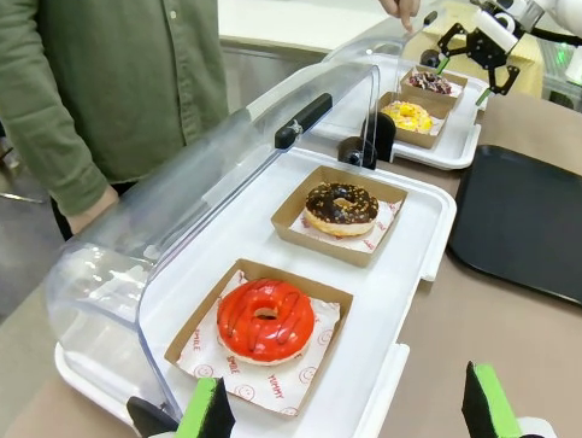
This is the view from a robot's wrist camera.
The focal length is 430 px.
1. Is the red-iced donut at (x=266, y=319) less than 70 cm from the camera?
Yes.
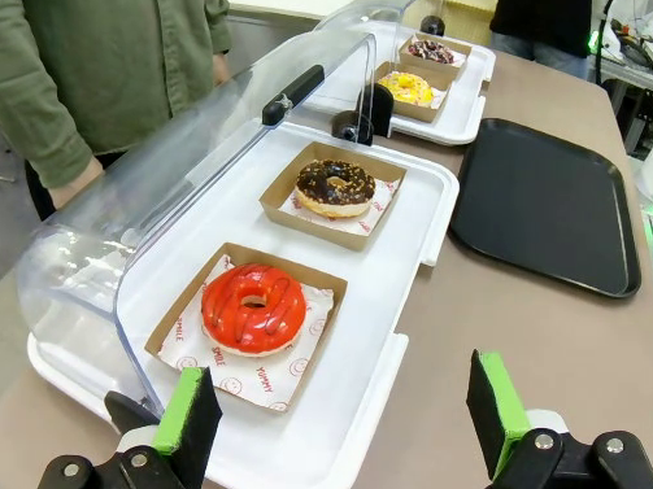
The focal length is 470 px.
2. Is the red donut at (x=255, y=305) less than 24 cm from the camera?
No.
